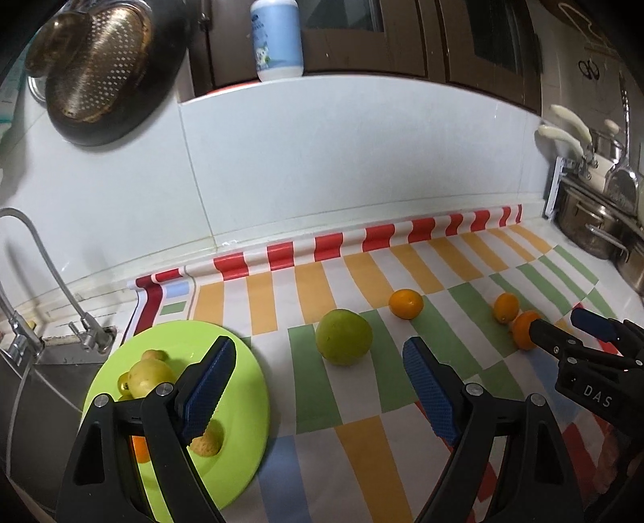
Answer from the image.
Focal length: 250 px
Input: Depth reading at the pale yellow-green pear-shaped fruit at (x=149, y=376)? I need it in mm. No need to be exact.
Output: About 159 millimeters
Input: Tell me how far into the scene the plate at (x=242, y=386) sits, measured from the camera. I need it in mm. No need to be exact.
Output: About 189 millimeters
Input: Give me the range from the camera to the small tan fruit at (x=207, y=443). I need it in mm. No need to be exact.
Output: About 137 millimeters
